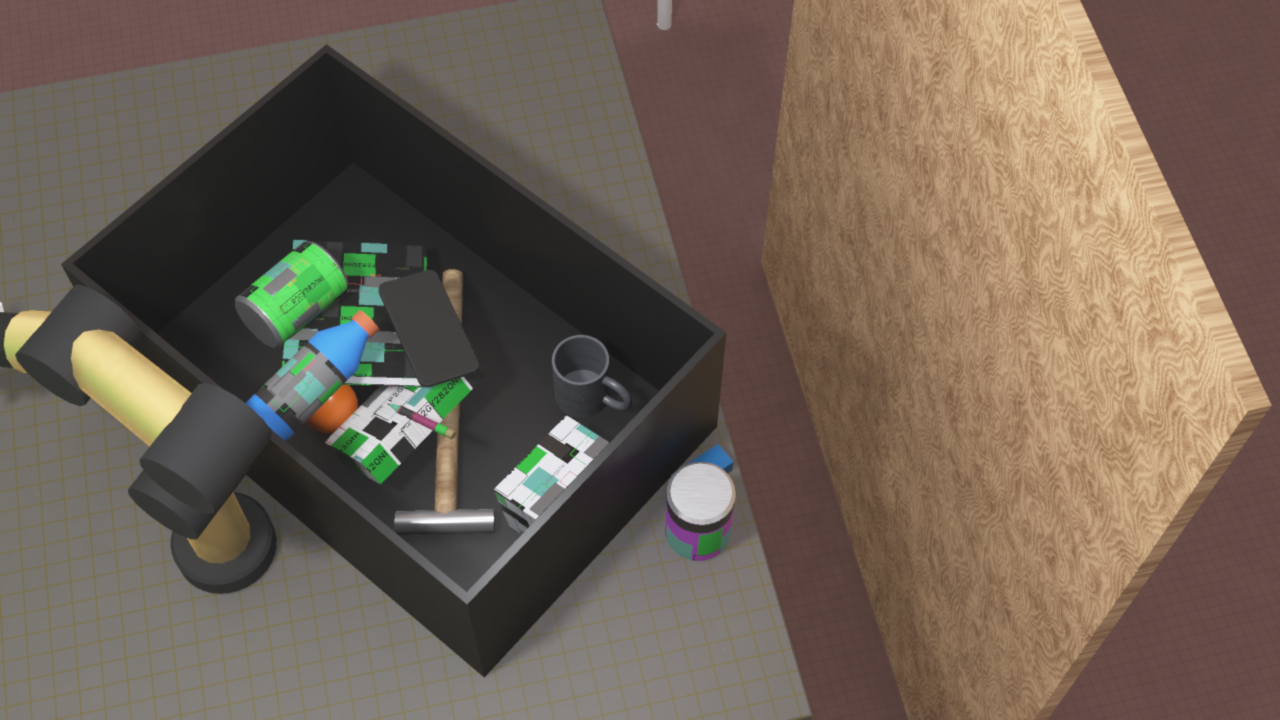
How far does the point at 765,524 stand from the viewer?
9.213ft

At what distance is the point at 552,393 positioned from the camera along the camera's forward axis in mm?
1992

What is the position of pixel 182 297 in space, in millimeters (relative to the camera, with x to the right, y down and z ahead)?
(-550, -75, 2027)

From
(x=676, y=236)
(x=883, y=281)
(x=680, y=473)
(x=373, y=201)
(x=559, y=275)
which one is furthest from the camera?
(x=676, y=236)

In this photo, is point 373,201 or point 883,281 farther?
point 883,281

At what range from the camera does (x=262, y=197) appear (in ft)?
6.68

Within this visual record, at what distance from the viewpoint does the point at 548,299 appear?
6.659 feet

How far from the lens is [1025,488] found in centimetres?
187.2

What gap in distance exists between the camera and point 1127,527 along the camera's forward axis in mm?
1603

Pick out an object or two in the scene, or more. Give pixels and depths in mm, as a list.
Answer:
- can (699,511): 1802 mm
- bottle (312,375): 1804 mm

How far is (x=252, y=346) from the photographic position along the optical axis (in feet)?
6.63

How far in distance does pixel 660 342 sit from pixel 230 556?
0.53m

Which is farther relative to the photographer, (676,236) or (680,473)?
(676,236)

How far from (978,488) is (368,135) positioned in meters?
0.86

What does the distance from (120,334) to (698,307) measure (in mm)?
1436

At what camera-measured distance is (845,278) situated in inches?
97.49

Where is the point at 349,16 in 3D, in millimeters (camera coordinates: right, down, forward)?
(-575, -679, 3337)

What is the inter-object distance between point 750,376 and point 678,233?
32.2cm
